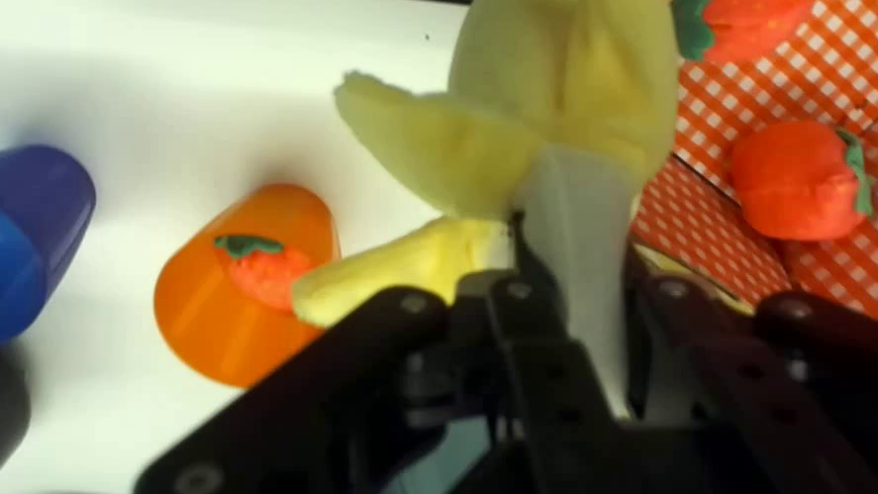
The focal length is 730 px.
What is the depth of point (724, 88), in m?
0.326
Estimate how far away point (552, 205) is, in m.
0.145
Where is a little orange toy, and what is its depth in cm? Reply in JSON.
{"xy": [800, 180], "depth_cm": 28.9}
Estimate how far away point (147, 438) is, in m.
0.428
